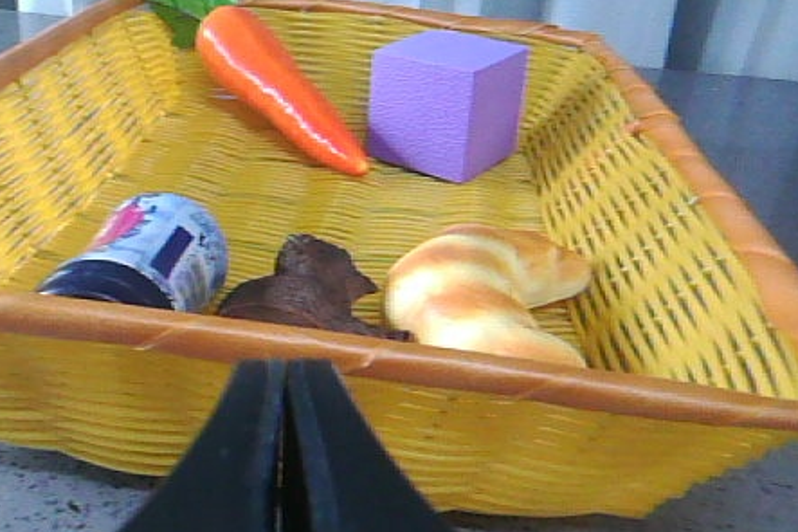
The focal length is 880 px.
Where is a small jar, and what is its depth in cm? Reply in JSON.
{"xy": [157, 255], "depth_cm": 28.0}
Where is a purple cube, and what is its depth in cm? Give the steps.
Location: (445, 94)
Endpoints: (369, 96), (520, 113)
Span in pixels = √((520 − 369)² + (113 − 96)²) = 152 px
Physical span ≈ 8.1 cm
Depth = focal length × physical span / span in pixels = 880 × 8.1 / 152 = 46.9 cm
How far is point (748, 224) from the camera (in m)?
0.29
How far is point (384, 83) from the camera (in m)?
0.46
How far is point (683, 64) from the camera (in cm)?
73.7
